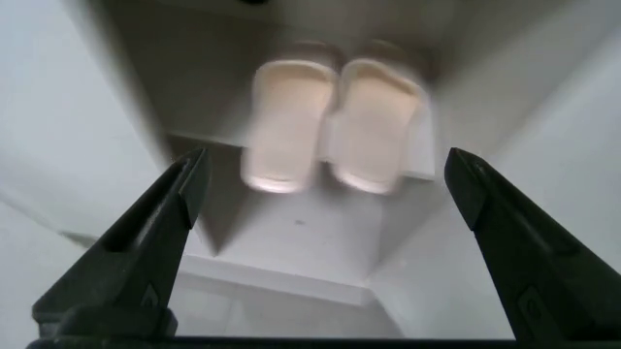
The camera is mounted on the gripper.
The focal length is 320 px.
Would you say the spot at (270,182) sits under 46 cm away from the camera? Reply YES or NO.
YES
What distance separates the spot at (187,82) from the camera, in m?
Somewhere near 0.388 m.
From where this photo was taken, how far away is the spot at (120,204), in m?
About 0.361 m from the camera.
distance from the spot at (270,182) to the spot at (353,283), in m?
approx 0.268 m
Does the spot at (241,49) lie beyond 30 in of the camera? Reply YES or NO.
NO
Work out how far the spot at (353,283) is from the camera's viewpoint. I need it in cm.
The depth is 49.5 cm.
